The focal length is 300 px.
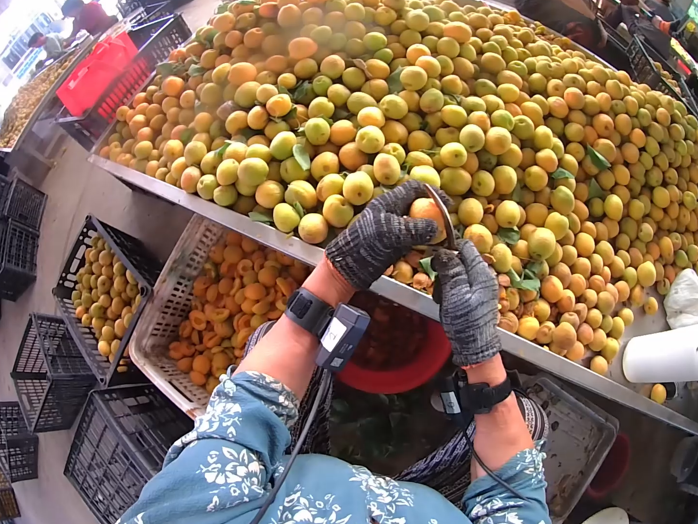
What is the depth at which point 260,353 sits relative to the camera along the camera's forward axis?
1.008ft

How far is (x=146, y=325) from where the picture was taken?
60.2cm

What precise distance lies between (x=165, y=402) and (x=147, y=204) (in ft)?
2.431

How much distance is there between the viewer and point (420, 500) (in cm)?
25.0

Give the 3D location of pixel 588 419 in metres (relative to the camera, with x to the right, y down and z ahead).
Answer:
(0.573, 0.362, 0.460)

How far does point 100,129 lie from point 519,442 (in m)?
1.124

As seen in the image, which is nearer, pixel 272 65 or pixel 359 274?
pixel 359 274

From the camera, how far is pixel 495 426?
10.43 inches

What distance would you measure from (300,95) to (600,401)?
2.935 ft

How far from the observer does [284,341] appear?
11.94 inches

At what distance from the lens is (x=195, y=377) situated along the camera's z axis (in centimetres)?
63.5

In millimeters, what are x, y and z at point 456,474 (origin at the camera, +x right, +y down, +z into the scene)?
(156, 301, 326)

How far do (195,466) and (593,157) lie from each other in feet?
2.428

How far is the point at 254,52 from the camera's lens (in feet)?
1.637

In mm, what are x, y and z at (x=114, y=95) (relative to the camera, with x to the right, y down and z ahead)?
(-675, -497, 559)

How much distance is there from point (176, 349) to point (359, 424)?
0.547 meters

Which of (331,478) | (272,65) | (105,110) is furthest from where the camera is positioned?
(105,110)

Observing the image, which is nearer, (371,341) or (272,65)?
(272,65)

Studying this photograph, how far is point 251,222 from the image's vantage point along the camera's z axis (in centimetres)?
43.3

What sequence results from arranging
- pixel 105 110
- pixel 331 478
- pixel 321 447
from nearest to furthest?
pixel 331 478 < pixel 321 447 < pixel 105 110

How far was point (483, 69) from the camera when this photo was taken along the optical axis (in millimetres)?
470

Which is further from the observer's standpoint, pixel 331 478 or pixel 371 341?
pixel 371 341

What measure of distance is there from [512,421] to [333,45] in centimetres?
66.9
